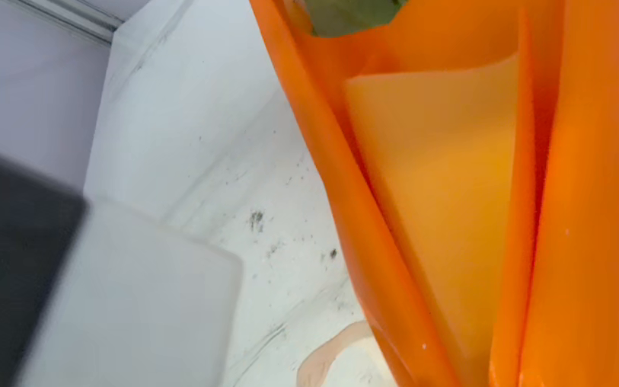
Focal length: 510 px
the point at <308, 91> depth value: 24 cm
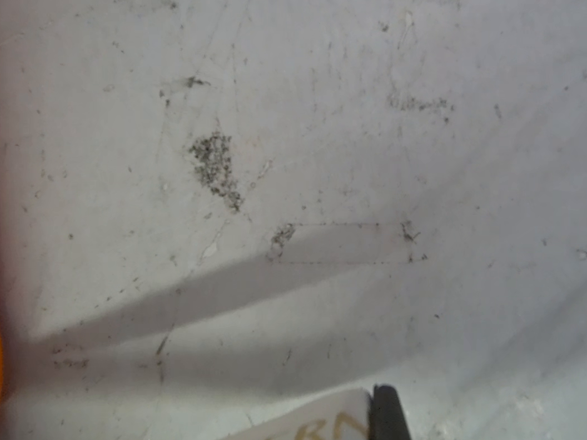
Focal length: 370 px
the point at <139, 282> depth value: 15 cm
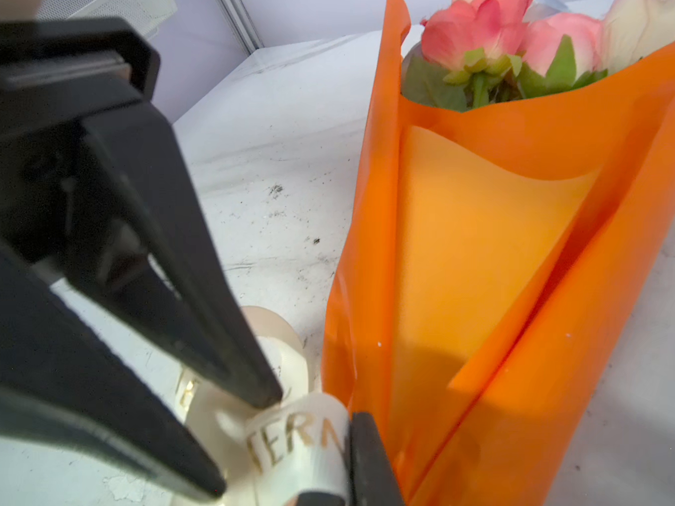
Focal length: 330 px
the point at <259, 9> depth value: 65 cm
